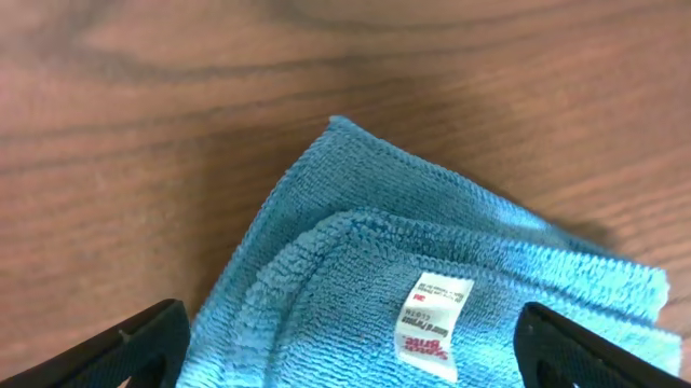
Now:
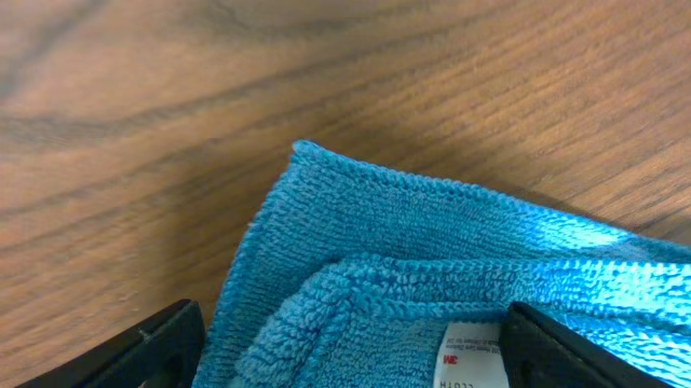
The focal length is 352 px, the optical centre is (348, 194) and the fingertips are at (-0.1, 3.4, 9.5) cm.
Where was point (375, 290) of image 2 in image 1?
[370, 233]
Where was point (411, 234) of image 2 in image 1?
[404, 201]
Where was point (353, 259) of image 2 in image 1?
[358, 210]
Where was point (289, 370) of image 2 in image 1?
[298, 282]
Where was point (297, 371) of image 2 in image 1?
[303, 284]
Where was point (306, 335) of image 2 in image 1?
[314, 258]
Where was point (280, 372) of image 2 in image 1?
[291, 282]
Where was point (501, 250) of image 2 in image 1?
[467, 225]
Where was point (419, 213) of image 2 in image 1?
[413, 186]
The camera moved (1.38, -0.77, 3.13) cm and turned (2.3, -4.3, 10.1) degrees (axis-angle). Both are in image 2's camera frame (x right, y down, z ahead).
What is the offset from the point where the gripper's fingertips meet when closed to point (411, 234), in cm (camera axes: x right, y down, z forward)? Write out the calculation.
In image 1: (404, 201)
Lens distortion: small
With the camera's turn undone = (404, 201) rotated by (-2.3, 4.3, -10.1) degrees = (433, 203)
Shift in y = 203 - 234 = -31 px
Pixels from centre = 203 - 194 = 9 px
Depth = (focal length · move down - pixels from centre · move ahead) / shift = (352 · (-0.77) - 9 · 3.13) / (-31) = (-271.04 - 28.17) / (-31) = -299.21 / (-31) = 9.7 cm
Right of the camera = (x - centre x) · depth / focal length = (411 - 348) · 9.7 / 352 = 1.7 cm
Down from the camera = (y - centre y) · depth / focal length = (234 - 194) · 9.7 / 352 = 1.1 cm
Offset = (right, down, depth) - fingertips = (1.7, 1.1, 9.7) - (-0.1, 3.4, 9.5) = (1.8, -2.3, 0.2) cm
Between the fingers? no
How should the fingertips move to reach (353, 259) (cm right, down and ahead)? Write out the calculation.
In image 1: (358, 210)
Lens distortion: small
With the camera's turn undone = (358, 210) rotated by (-2.3, 4.3, -10.1) degrees = (388, 220)
Shift in y = 220 - 259 = -39 px
Pixels from centre = 220 - 194 = 26 px
Depth = (focal length · move down - pixels from centre · move ahead) / shift = (352 · (-0.77) - 26 · 3.13) / (-39) = (-271.04 - 81.38) / (-39) = -352.42 / (-39) = 9.0 cm
Right of the camera = (x - centre x) · depth / focal length = (353 - 348) · 9.0 / 352 = 0.1 cm
Down from the camera = (y - centre y) · depth / focal length = (259 - 194) · 9.0 / 352 = 1.7 cm
Offset = (right, down, depth) - fingertips = (0.1, 1.7, 9.0) - (-0.1, 3.4, 9.5) = (0.2, -1.7, -0.5) cm
Between the fingers? maybe
